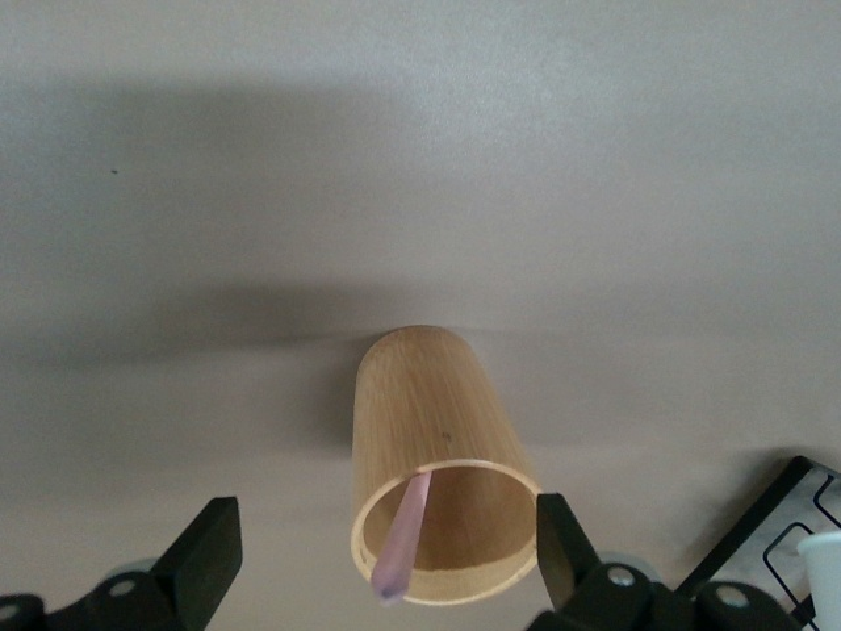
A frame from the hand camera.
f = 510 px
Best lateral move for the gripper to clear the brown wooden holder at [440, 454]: left.
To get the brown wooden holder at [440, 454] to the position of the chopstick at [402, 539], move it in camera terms 0.6 in left, 1.0 in down and 0.6 in back.
